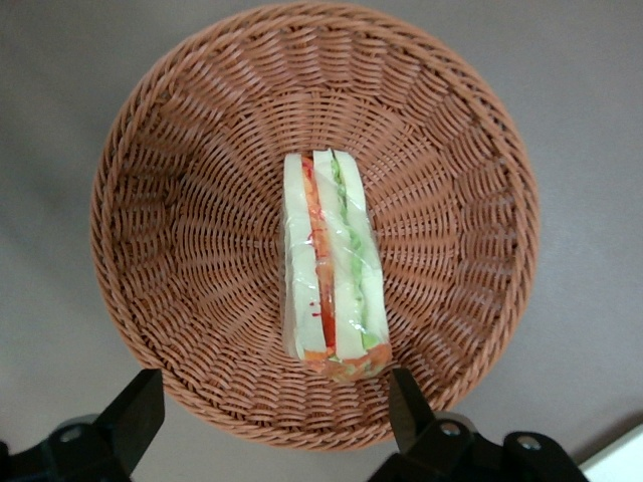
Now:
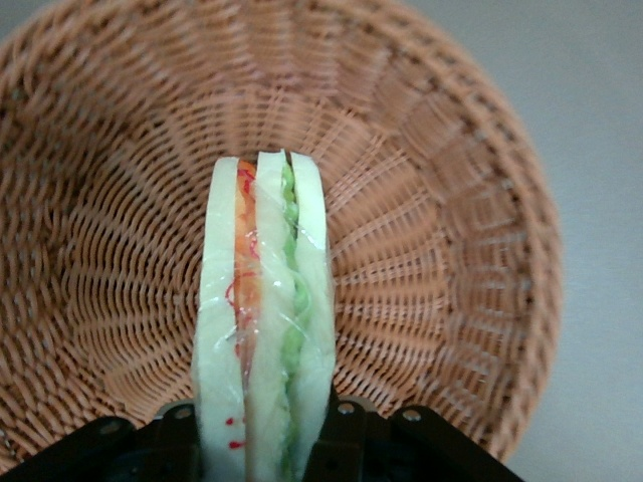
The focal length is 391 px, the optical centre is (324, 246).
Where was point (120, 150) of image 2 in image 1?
[219, 134]
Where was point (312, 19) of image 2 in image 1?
[366, 44]
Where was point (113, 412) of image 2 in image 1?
[204, 328]
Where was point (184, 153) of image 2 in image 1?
[266, 136]
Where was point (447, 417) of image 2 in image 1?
[453, 336]
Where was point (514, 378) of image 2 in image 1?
[502, 302]
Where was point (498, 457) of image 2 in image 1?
[489, 360]
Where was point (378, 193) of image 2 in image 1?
[408, 168]
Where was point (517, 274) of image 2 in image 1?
[507, 228]
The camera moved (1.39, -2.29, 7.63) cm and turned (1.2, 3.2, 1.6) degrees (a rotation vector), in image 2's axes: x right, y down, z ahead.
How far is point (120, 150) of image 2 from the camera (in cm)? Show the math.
In image 1: (219, 134)
Lens distortion: small
Corrected for the turn = (219, 134) rotated by (-1.2, -3.2, -1.6) degrees = (193, 144)
Parallax in x = 193 - 120 = 73 px
Pixels from centre = 193 - 324 = -131 px
Depth = (focal length * move right - pixels from centre * move ahead) / parallax = (391 * 1.39 - (-131) * 7.63) / 73 = (543.49 - (-999.53)) / 73 = 1543.02 / 73 = 21.1 cm
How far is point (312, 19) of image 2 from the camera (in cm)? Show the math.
In image 1: (366, 44)
Lens distortion: small
Corrected for the turn = (366, 44) rotated by (-1.2, -3.2, -1.6) degrees = (338, 54)
Parallax in y = 54 - 19 = 35 px
Pixels from centre = 54 - 246 = -192 px
Depth = (focal length * move down - pixels from centre * move ahead) / parallax = (391 * (-2.29) - (-192) * 7.63) / 35 = (-895.39 - (-1464.96)) / 35 = 569.57 / 35 = 16.3 cm
